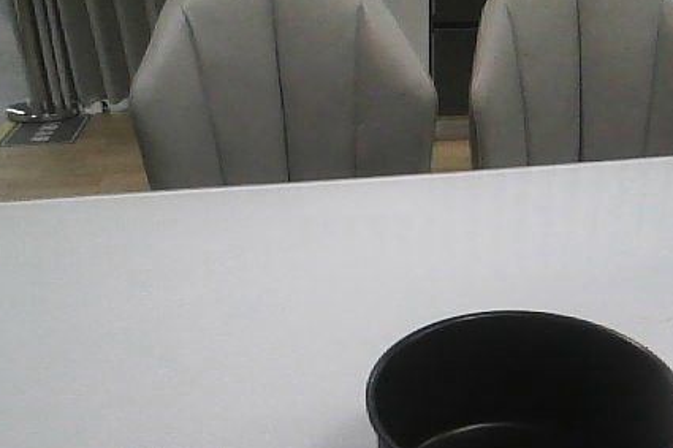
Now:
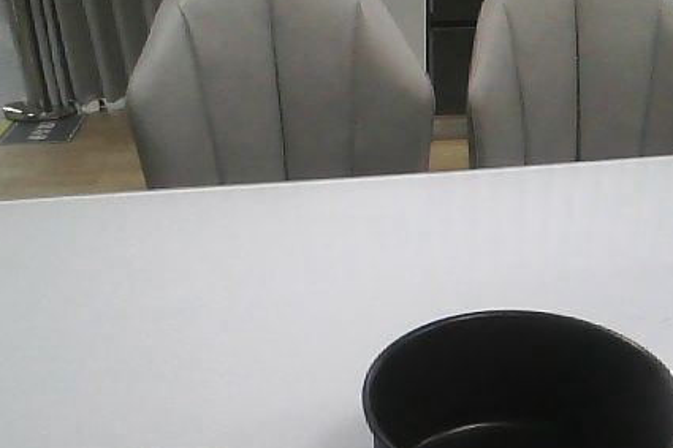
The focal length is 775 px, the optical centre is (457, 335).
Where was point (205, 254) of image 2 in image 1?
[208, 254]
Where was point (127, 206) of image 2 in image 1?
[130, 207]
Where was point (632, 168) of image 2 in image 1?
[634, 169]
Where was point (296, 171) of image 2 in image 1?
[299, 172]
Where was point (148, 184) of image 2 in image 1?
[150, 185]
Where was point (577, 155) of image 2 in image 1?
[579, 156]
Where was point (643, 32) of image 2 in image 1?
[645, 33]
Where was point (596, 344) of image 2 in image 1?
[599, 344]
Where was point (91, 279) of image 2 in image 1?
[94, 280]
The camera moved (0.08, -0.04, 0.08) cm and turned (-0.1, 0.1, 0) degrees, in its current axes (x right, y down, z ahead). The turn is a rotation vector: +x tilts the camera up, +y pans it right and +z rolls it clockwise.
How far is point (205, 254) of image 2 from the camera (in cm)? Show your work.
Match in image 1: (208, 254)
Lens distortion: small
Without the rotation = (208, 254) rotated by (0.1, -0.1, 0) degrees = (206, 253)
Shift in x = 206 - 205 = 1 px, too small to triangulate
Depth ≈ 74.3 cm
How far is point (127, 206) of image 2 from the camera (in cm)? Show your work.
Match in image 1: (130, 207)
Lens distortion: small
Without the rotation = (130, 207) rotated by (0.1, -0.1, 0) degrees = (128, 206)
Shift in x = 128 - 127 = 1 px, too small to triangulate
Depth ≈ 83.3 cm
